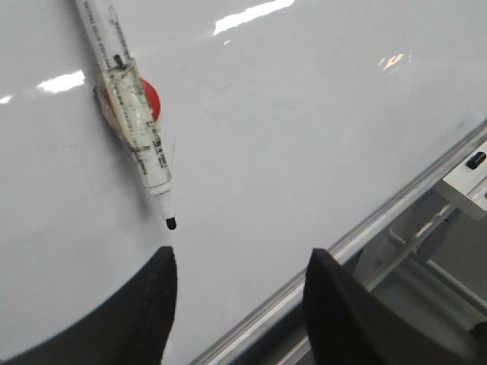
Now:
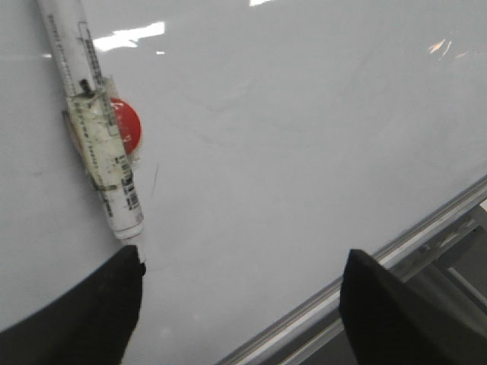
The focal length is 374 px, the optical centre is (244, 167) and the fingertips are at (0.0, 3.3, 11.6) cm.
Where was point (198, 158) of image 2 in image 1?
[209, 131]
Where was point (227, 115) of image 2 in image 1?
[229, 93]
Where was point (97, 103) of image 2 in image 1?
[128, 75]
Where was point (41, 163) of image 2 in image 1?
[76, 137]
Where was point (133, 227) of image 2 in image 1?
[164, 184]
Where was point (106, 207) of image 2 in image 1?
[140, 167]
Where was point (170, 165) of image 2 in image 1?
[186, 137]
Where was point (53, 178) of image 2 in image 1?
[87, 150]
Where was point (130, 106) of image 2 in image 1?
[150, 84]
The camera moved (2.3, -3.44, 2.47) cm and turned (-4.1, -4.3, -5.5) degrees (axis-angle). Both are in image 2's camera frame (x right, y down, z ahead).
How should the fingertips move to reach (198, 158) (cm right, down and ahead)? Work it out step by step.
Match in image 1: (209, 131)
Lens distortion: small
With the camera's turn undone = (209, 131) rotated by (4.1, 4.3, 5.5) degrees = (242, 102)
Parallax in y = 102 - 158 = -56 px
Pixels from centre = 102 - 167 = -65 px
Depth = (focal length · move down - pixels from centre · move ahead) / parallax = (374 · (-3.44) - (-65) · 2.47) / (-56) = (-1286.56 - (-160.55)) / (-56) = -1126.01 / (-56) = 20.1 cm
Right of the camera = (x - centre x) · depth / focal length = (198 - 244) · 20.1 / 374 = -2.5 cm
Down from the camera = (y - centre y) · depth / focal length = (158 - 167) · 20.1 / 374 = -0.5 cm
From the fingertips = (right, down, depth) - fingertips = (-2.5, -0.5, 20.1) - (0.0, 3.3, 11.6) = (-2.5, -3.8, 8.5) cm
Would the fingertips close on that exact spot? no
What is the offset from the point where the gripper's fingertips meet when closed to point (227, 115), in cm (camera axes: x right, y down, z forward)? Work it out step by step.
Match in image 1: (229, 93)
Lens distortion: small
With the camera's turn undone = (229, 93) rotated by (4.1, 4.3, 5.5) degrees = (266, 65)
Parallax in y = 65 - 115 = -50 px
Pixels from centre = 65 - 167 = -102 px
Depth = (focal length · move down - pixels from centre · move ahead) / parallax = (374 · (-3.44) - (-102) · 2.47) / (-50) = (-1286.56 - (-251.94)) / (-50) = -1034.62 / (-50) = 20.7 cm
Right of the camera = (x - centre x) · depth / focal length = (227 - 244) · 20.7 / 374 = -0.9 cm
Down from the camera = (y - centre y) · depth / focal length = (115 - 167) · 20.7 / 374 = -2.9 cm
From the fingertips = (right, down, depth) - fingertips = (-0.9, -2.9, 20.7) - (0.0, 3.3, 11.6) = (-0.9, -6.2, 9.1) cm
Would the fingertips close on that exact spot? no
